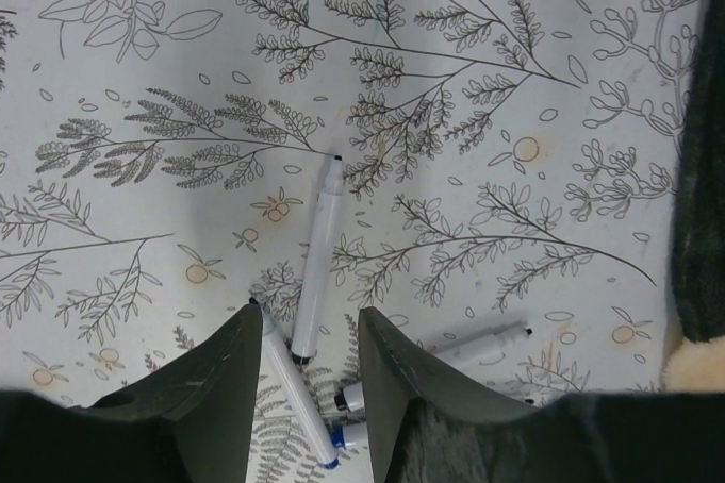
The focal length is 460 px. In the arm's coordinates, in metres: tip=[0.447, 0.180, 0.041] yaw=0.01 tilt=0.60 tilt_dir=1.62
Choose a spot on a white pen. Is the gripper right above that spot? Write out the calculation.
White pen: at (325, 229)
Where the gripper would land: (313, 284)
Gap right in the picture ~ 0.005 m
Gap up in the picture ~ 0.023 m
Picture right, in the arm's axes = (cos(yaw), sin(yaw)) = (cos(0.01), sin(0.01)) = (1.000, 0.010)
Picture up, in the arm's axes = (-sin(yaw), cos(yaw)) = (-0.010, 1.000)
Move = gap right * picture right + gap up * picture up = 0.005 * (1.000, 0.010) + 0.023 * (-0.010, 1.000) = (0.005, 0.023) m
New position = tip + move = (0.447, 0.180) + (0.005, 0.023) = (0.452, 0.203) m
Distance to move = sqrt(0.005**2 + 0.023**2) = 0.024 m
Lined up (within 0.02 m)? 0.024 >= 0.02, so no
